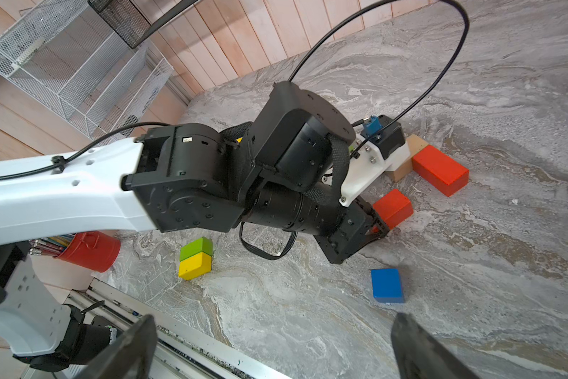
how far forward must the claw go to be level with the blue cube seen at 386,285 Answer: 0.141 meters or so.
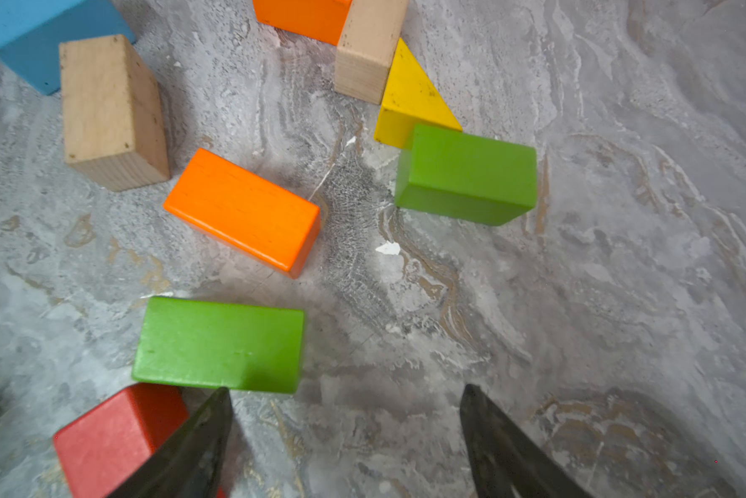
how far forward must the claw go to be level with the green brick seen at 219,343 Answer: 0.016 meters or so.
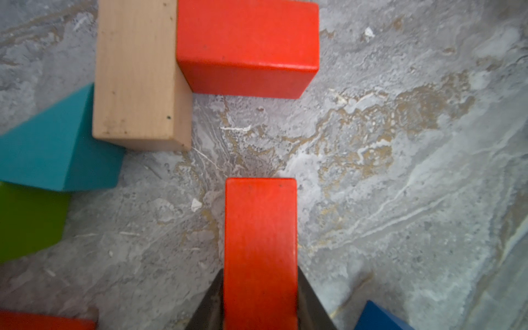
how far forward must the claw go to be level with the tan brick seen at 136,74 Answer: 0.016 meters or so.
